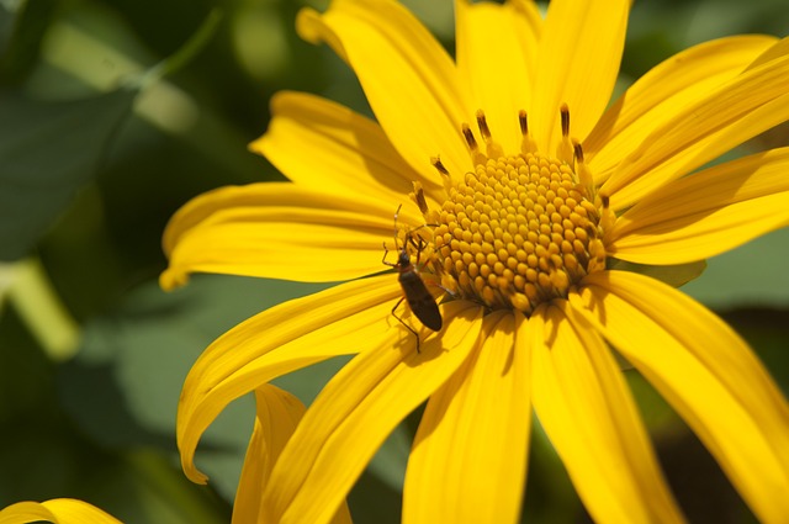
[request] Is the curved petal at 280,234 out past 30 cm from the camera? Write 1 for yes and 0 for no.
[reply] 0
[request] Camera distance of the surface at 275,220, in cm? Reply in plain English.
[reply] I'd estimate 21.6 cm.
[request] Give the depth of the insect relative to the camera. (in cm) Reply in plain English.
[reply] The camera is 19.6 cm from the insect.
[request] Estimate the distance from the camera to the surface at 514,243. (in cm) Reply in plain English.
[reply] It's 20.1 cm away.
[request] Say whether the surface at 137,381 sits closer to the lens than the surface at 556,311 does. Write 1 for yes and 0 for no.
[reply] 0
